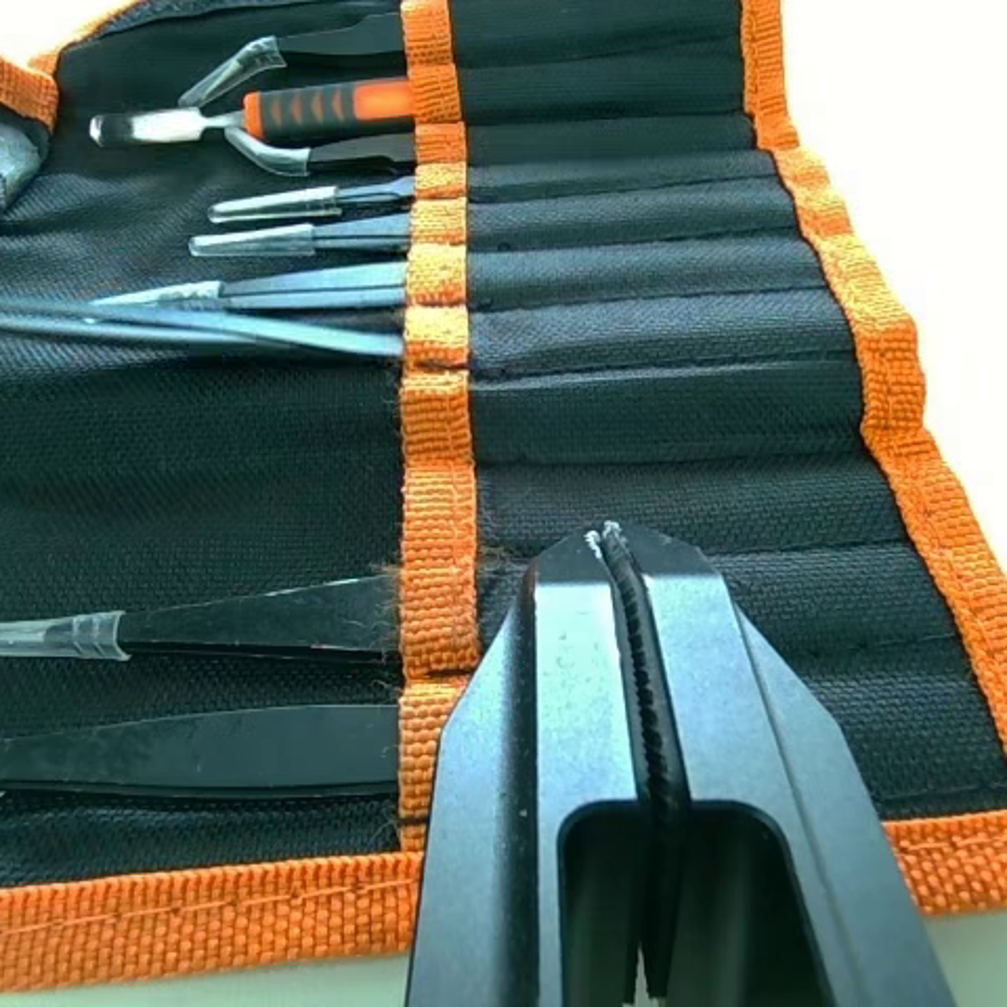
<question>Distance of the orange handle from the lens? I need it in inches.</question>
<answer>It's about 6.9 inches away.</answer>
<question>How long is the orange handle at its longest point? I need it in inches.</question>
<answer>About 1.4 inches, I think.</answer>
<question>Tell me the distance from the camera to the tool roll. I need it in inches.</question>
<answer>Around 5.0 inches.</answer>
